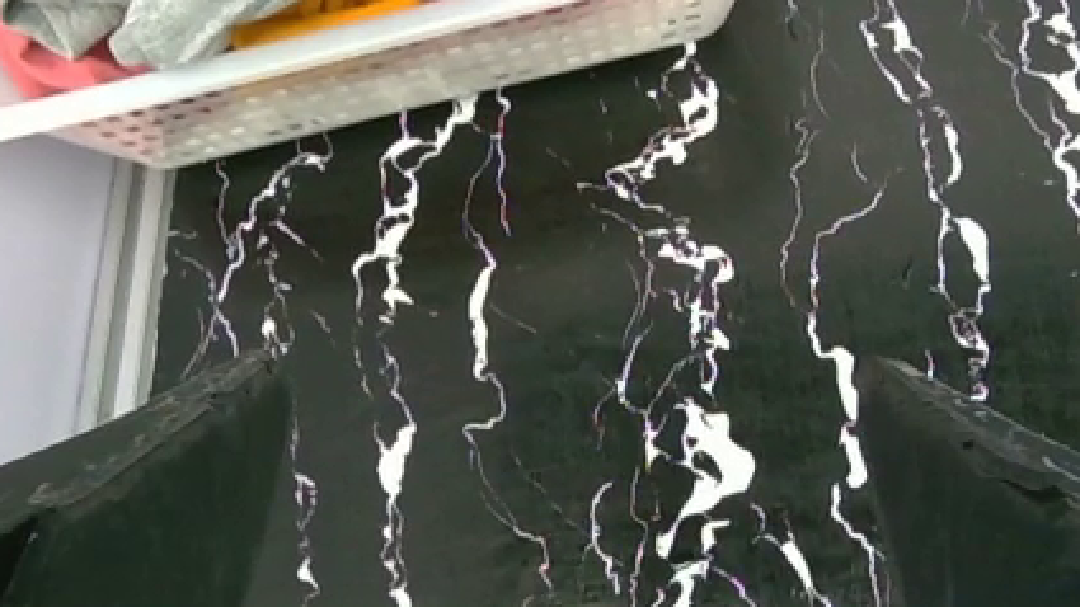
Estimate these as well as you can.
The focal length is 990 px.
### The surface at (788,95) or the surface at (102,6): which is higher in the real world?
the surface at (102,6)

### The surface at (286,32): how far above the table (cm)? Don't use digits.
ten centimetres

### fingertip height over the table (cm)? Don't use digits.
twenty-three centimetres

